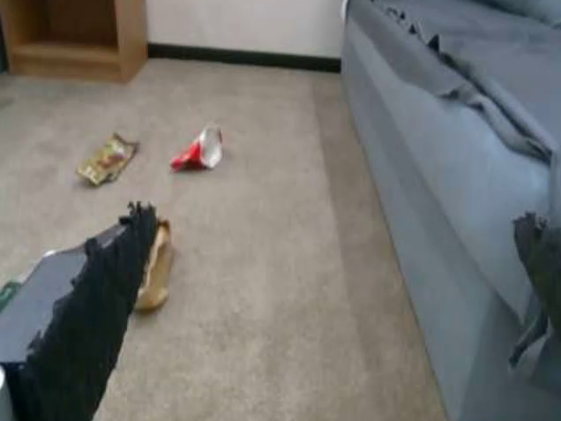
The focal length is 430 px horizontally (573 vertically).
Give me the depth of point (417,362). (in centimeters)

65.8

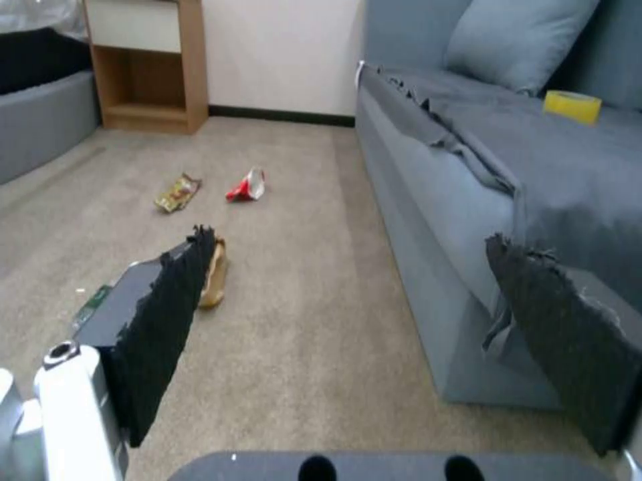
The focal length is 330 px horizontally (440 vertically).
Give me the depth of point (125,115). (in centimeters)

148.2

